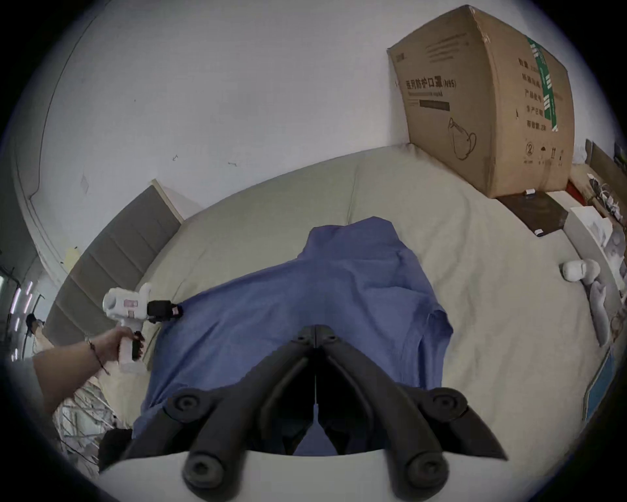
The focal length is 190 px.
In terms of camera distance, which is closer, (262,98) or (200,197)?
(262,98)

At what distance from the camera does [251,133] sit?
775mm

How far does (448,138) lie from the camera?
419 mm

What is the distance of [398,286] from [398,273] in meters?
0.025

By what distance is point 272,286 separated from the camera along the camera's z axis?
0.324 meters

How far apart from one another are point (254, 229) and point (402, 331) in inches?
19.21

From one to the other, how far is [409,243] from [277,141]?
0.810 metres

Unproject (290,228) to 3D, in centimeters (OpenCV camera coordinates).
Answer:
(-6.0, -6.1, 48.4)

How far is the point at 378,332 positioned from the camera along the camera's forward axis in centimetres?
20.4

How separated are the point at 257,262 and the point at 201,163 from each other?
34.11 inches

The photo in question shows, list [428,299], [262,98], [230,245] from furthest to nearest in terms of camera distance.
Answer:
1. [262,98]
2. [230,245]
3. [428,299]

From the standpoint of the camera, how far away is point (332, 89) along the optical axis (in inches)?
24.57

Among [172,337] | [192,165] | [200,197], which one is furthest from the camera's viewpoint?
[200,197]

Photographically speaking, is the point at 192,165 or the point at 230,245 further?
the point at 192,165

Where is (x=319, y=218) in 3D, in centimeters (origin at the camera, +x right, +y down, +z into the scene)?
(1.6, -8.5, 47.1)

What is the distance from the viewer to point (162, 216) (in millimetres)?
947

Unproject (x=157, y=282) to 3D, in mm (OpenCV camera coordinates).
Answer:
(-634, 127, 576)

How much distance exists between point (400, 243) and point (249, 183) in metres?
0.917

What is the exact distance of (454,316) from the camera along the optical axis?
0.641ft

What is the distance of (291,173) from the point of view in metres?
0.880

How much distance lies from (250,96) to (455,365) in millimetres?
1099

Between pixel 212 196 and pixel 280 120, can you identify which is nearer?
pixel 280 120

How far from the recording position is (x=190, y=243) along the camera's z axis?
0.698 meters
